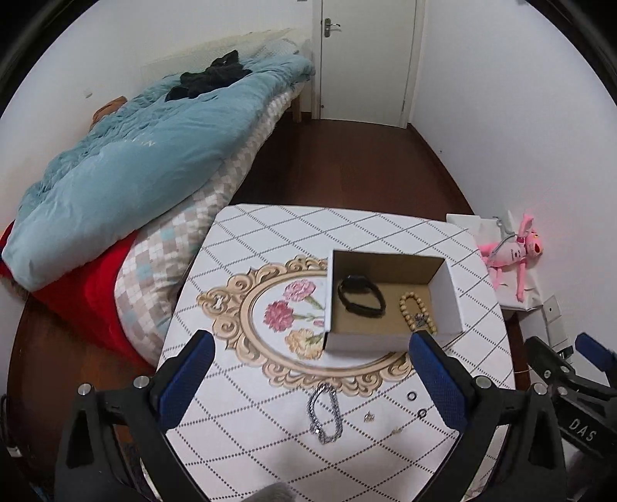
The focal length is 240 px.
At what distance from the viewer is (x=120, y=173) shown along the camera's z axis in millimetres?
308

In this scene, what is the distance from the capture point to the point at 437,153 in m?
1.427

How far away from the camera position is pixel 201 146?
1.432 feet

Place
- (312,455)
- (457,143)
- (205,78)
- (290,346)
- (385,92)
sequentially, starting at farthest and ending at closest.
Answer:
(385,92) > (457,143) > (205,78) > (290,346) > (312,455)

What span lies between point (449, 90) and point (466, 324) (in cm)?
160.4

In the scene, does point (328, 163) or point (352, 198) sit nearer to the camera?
point (352, 198)

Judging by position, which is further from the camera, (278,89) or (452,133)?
(452,133)

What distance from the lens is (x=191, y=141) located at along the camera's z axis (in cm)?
42.1

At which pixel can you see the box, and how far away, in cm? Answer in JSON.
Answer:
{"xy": [390, 341], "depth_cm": 26.0}

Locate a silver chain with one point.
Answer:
[325,413]

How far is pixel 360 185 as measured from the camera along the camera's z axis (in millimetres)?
1274

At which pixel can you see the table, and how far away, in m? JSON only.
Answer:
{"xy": [269, 231], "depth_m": 0.430}

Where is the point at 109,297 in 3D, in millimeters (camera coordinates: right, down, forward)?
(-350, 61, 297)

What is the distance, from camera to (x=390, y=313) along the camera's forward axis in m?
0.330

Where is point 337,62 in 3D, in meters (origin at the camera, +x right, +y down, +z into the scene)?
(0.226, -1.690, 1.470)

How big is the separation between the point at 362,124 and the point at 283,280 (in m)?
2.095

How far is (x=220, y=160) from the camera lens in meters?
0.509

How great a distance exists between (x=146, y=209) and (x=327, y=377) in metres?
0.415

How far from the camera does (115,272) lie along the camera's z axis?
1.016 feet

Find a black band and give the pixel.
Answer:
[361, 296]

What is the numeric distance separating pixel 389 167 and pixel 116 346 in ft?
5.405
